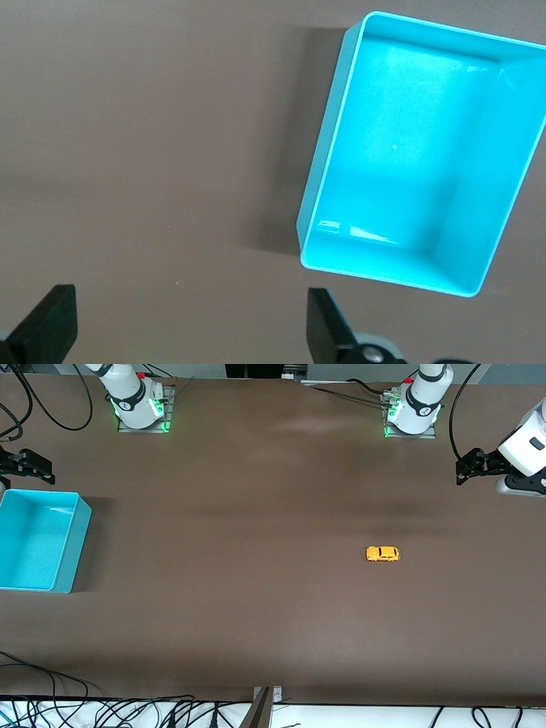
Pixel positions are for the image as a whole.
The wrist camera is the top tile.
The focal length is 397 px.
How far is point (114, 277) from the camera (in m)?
0.632
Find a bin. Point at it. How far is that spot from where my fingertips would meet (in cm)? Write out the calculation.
Where the fingertips would meet: pixel (195, 296), depth ~ 16.4 cm
Bin: pixel (418, 152), depth ~ 57.4 cm
Forward = object depth - fingertip depth = 57.4 - 16.4 = 41.0 cm
Right of the fingertips ~ 29.9 cm
Down from the fingertips ~ -6.0 cm
Straight-line distance = sqrt(forward**2 + right**2 + down**2) = sqrt(41.0**2 + 29.9**2 + (-6.0)**2) = 51.1 cm
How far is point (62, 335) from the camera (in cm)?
13.6
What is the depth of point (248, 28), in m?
0.540
